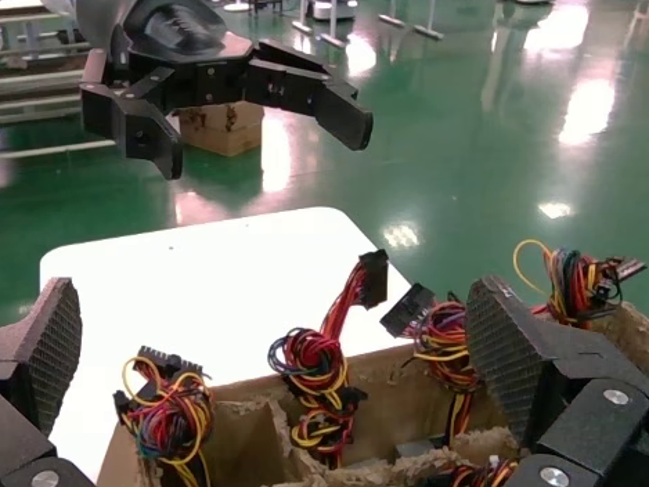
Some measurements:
> How far off is pixel (21,194) from whoever took this picture, in feet? Leave out the unit.
7.3
> Given pixel (256,82) and pixel (219,205), return the one farther from the camera.
pixel (219,205)
> Measure how much further back pixel (561,191) is relative to pixel (244,269). Report lengths in feet. Leave out the unit.
5.0
> In three-dimensional space, how far apart are pixel (406,208) and pixel (219,205), in feet? Leave out the unit.
2.3
> Estimate the distance that separates pixel (561,191) and pixel (122,86). Report lengths in feet. Leave out the unit.
7.9
> Pixel (406,208) and pixel (122,86): which is further from the camera?
pixel (406,208)
